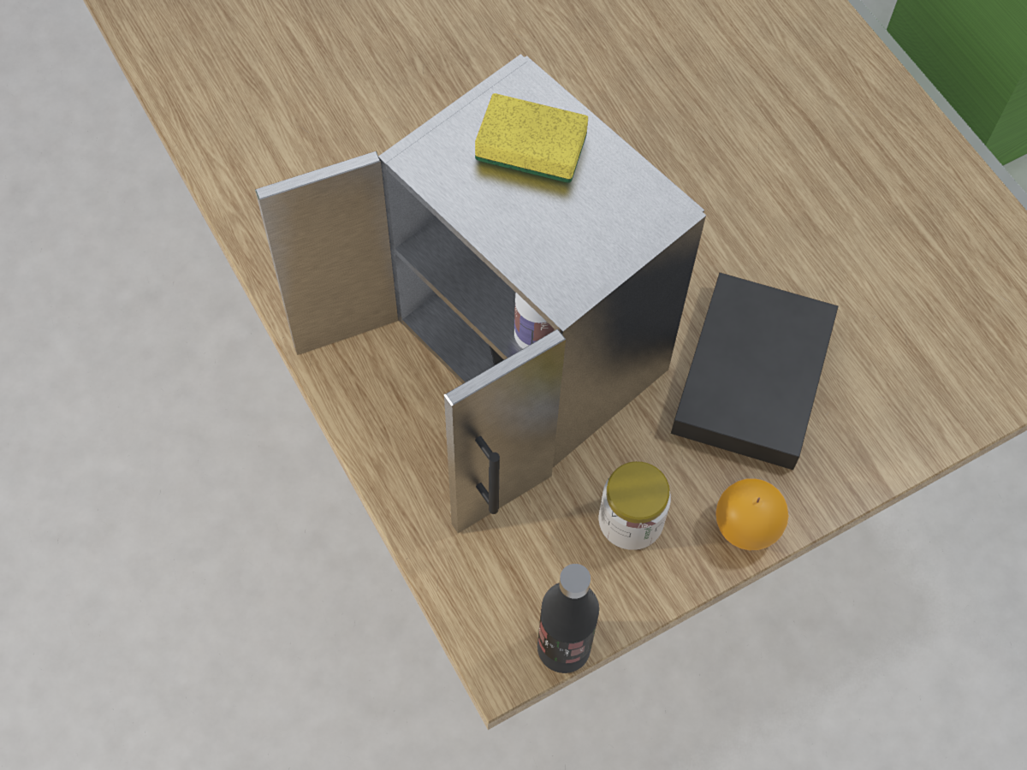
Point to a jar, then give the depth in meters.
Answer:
(634, 506), 1.606 meters

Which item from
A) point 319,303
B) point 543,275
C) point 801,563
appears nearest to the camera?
point 543,275

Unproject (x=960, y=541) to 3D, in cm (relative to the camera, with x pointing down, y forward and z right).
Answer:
(28.9, 268.9, 82.4)

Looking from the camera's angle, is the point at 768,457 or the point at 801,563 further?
the point at 801,563

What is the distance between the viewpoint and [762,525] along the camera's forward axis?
1626 millimetres

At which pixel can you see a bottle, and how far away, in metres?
[567,621], 1.477 metres

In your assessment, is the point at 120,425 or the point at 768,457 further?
the point at 120,425

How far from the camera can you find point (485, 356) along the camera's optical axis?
178.0 cm

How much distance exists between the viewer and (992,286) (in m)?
1.851

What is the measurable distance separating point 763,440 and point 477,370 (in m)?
0.352

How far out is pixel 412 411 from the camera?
1.758 metres

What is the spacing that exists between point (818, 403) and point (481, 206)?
0.535 m

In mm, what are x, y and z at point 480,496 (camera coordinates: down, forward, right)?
(125, 1631, -37)

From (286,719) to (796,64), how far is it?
4.535ft

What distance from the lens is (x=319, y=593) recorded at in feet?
8.609

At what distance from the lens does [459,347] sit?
178.5cm

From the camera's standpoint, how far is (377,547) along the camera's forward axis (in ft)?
8.745

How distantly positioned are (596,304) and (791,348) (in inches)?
16.26

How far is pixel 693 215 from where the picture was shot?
148.5 centimetres
